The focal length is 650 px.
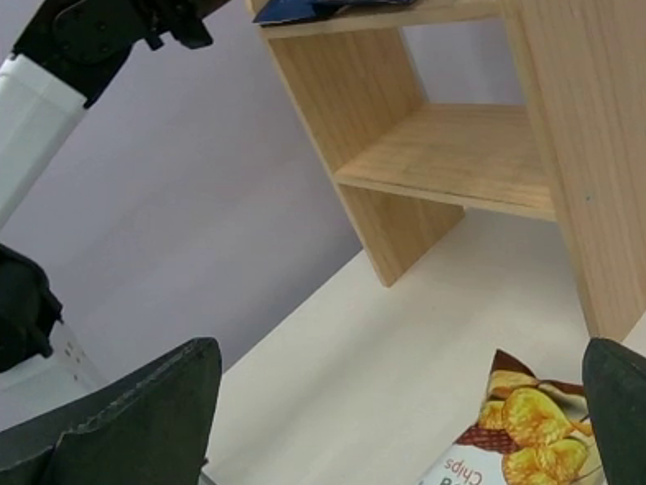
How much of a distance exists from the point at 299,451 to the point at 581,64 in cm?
55.8

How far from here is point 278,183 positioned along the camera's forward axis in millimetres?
1070

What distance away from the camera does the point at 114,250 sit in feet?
3.078

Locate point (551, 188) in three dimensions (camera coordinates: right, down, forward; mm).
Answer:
(219, -53, 599)

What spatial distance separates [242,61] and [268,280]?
0.350 metres

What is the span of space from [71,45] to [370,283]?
679 millimetres

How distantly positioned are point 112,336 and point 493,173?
58.8 cm

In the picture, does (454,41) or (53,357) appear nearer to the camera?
(53,357)

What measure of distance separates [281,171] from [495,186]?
45.2cm

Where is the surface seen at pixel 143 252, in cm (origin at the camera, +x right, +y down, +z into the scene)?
(-25.4, 1.5, 96.4)

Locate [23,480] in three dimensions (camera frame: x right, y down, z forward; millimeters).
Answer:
(-35, 28, 79)

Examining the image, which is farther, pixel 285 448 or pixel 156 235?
pixel 156 235

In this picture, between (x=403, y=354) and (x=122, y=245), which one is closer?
(x=403, y=354)

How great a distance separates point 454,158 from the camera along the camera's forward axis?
0.793 m

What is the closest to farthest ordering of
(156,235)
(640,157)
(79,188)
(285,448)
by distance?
(640,157)
(285,448)
(79,188)
(156,235)

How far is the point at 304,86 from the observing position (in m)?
0.860

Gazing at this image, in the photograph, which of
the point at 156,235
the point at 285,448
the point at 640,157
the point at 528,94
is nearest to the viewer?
the point at 528,94

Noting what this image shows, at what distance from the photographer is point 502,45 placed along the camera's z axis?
3.081 feet

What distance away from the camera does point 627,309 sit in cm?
71.2

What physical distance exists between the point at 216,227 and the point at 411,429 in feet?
1.477

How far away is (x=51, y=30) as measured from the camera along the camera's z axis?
1.441 feet

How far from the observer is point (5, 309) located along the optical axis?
20.39 inches

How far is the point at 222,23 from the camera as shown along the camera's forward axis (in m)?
0.967
